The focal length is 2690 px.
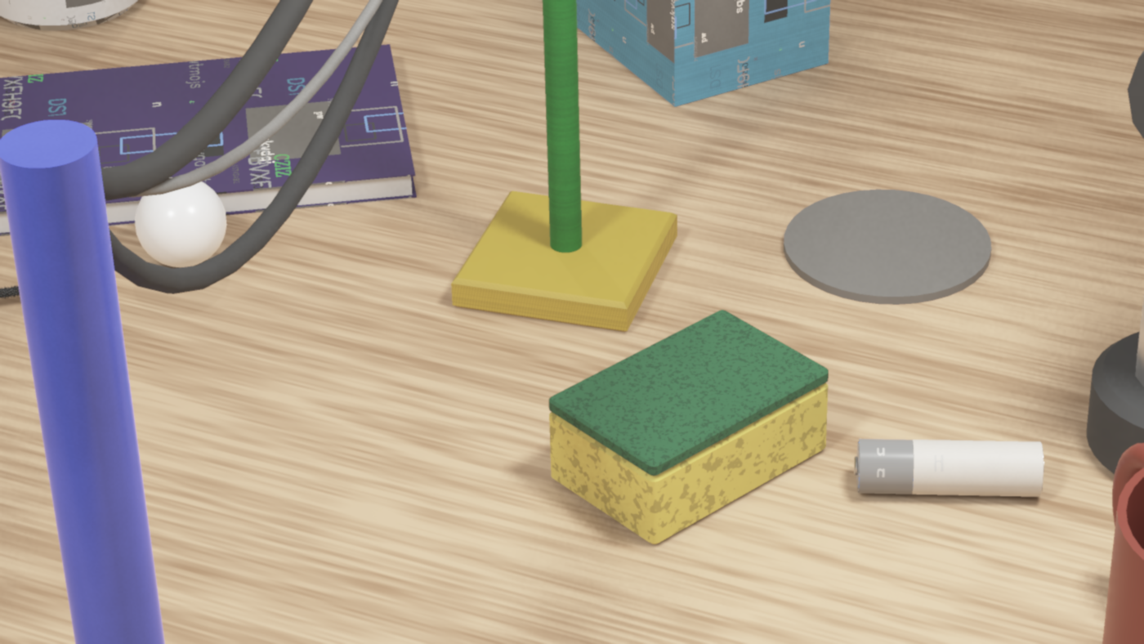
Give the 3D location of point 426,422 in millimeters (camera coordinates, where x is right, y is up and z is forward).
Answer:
(-59, -40, 1087)

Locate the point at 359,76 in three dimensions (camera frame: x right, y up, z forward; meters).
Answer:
(-0.070, 0.081, 0.886)

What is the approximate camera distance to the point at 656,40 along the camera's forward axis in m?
1.30

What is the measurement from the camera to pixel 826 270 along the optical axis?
116.9cm

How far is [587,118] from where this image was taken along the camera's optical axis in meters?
1.30

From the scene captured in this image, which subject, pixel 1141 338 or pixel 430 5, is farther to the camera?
pixel 430 5

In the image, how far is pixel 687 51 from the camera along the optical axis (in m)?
1.29

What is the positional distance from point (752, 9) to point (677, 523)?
1.195ft

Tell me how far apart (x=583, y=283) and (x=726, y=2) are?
210 millimetres

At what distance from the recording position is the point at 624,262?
3.797 feet

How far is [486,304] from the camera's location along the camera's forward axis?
1.15 meters

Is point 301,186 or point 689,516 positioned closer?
point 301,186

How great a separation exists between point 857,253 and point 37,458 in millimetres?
364

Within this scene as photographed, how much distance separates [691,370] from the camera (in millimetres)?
1045

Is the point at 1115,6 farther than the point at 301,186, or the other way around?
the point at 1115,6

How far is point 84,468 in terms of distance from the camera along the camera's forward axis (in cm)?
72.2

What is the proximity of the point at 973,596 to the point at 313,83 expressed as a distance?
12.53 inches
